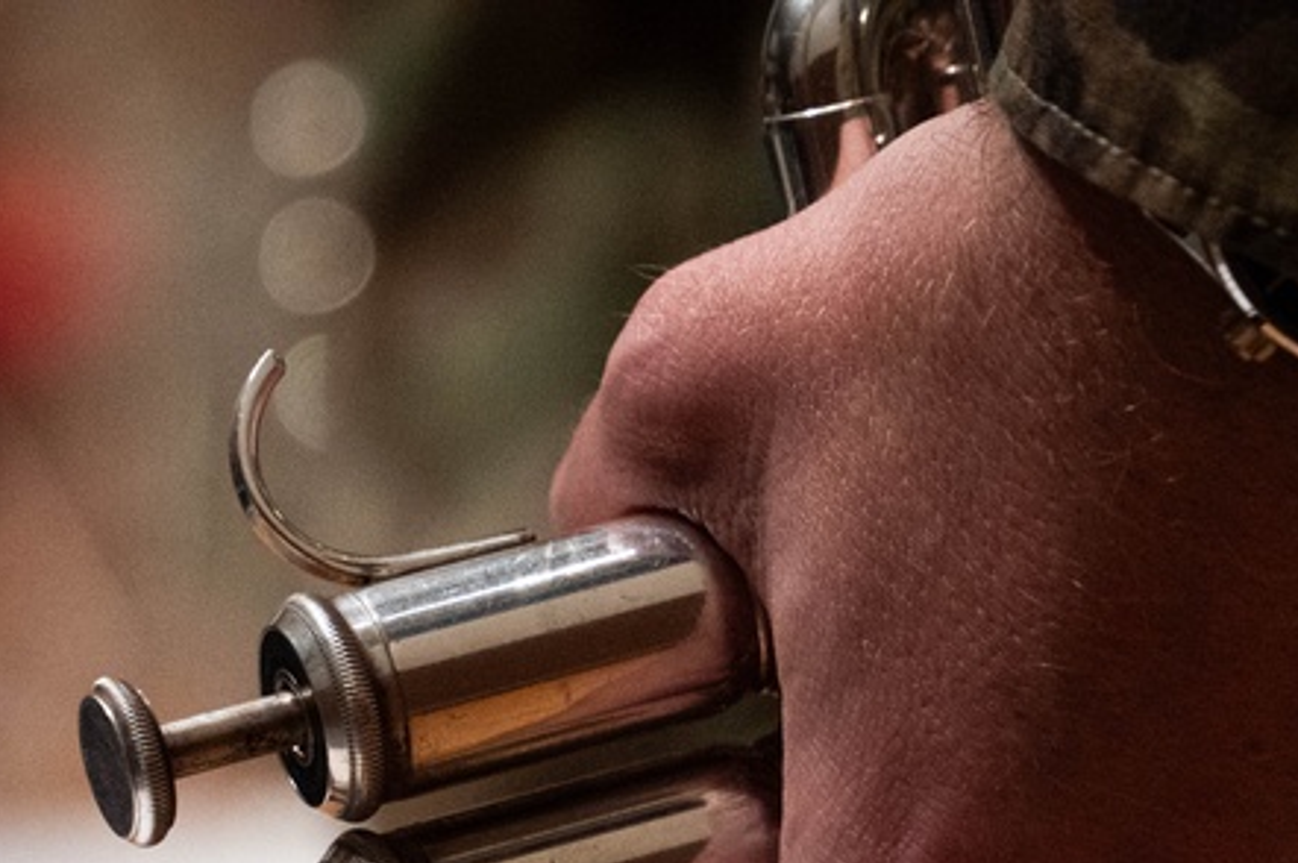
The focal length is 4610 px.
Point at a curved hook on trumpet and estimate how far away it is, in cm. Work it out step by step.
Pixel: (286, 526)
Edge pixels: (233, 441), (424, 570)
Apparent span = √((424 − 233)² + (570 − 441)²) = 230 px
True span ≈ 2.5 cm
Distance = focal length × true span / apparent span = 4610 × 2.5 / 230 = 50.1 cm
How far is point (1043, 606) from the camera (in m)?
0.445
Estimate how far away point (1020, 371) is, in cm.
44.9
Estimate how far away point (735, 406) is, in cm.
47.5
